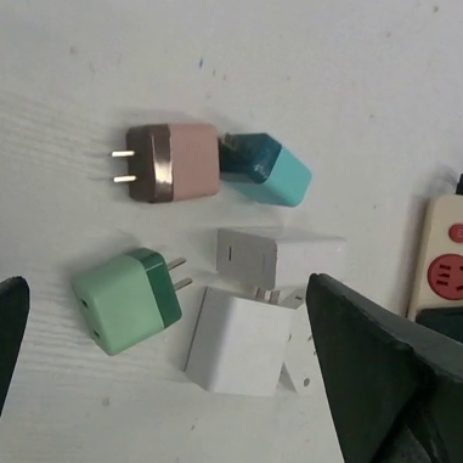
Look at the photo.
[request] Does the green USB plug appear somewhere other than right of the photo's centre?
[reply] yes
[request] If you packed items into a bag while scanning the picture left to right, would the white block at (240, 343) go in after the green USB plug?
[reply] yes
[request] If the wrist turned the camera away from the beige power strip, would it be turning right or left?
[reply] left
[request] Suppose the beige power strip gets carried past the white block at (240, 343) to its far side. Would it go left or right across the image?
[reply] left
